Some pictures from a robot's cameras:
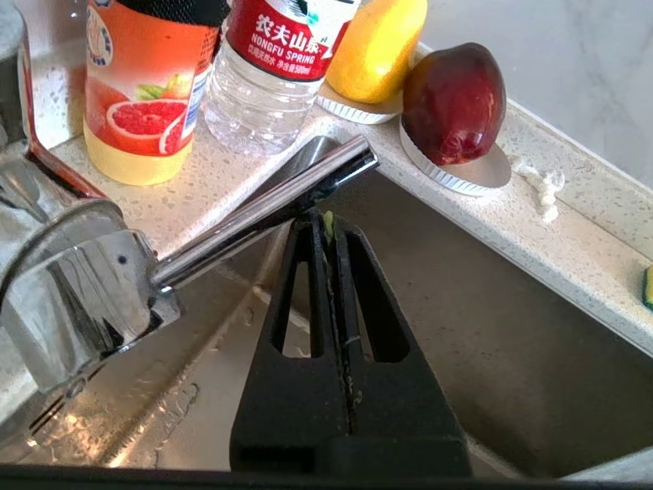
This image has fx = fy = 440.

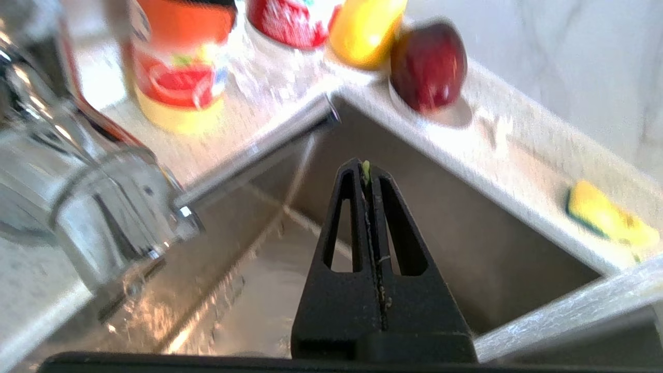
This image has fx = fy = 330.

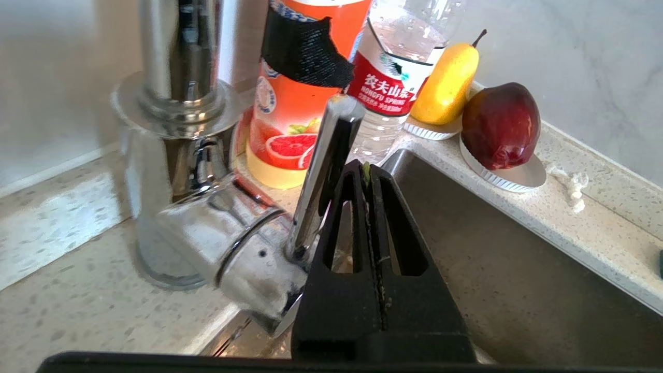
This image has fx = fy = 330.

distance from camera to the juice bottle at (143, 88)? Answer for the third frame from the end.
19.4 cm
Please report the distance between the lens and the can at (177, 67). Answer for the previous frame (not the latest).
20.3 cm
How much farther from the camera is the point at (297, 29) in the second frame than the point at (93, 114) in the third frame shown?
6.5 cm
